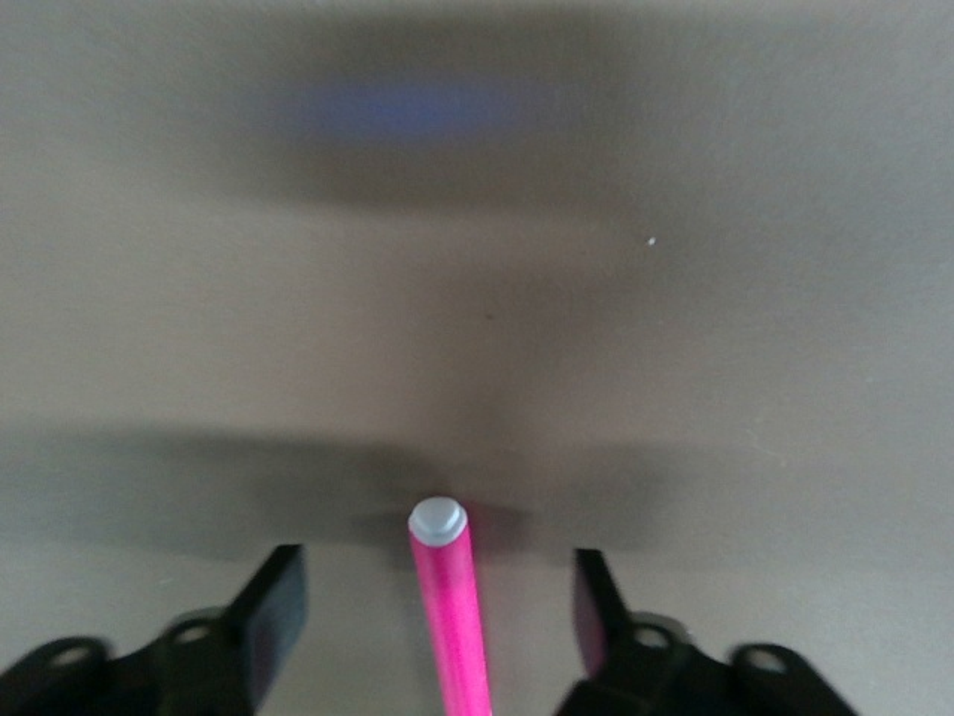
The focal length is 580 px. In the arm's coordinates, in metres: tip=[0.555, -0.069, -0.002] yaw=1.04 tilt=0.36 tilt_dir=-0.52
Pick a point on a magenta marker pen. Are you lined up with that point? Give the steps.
Magenta marker pen: at (438, 528)
Going straight down, the gripper lands at: (442, 570)
Gap right in the picture ≈ 0.001 m
Gap up in the picture ≈ 0.019 m
Picture right, in the arm's axes = (cos(yaw), sin(yaw)) = (cos(1.04), sin(1.04)) = (0.506, 0.862)
Picture up, in the arm's axes = (-sin(yaw), cos(yaw)) = (-0.862, 0.506)
Move = gap right · picture right + gap up · picture up = 0.001 · (0.506, 0.862) + 0.019 · (-0.862, 0.506) = (-0.016, 0.010) m
Target = tip + move = (0.555, -0.069) + (-0.016, 0.010) = (0.539, -0.059) m
Length of the move = √((-0.016)² + 0.010²) = 0.019 m
Lined up (within 0.02 m)? 0.019 < 0.02, so yes
